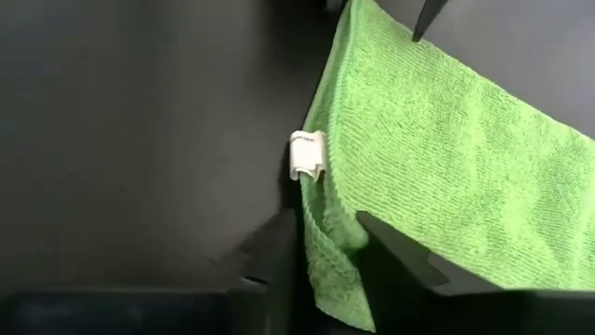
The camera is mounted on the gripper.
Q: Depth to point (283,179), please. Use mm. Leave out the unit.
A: 115
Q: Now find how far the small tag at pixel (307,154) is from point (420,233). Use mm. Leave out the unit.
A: 61
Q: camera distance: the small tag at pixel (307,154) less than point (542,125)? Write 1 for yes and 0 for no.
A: 1
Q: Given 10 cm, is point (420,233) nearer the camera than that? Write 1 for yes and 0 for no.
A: 0
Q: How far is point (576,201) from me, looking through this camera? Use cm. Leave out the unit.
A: 16.6
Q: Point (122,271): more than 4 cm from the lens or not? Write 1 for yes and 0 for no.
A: 1
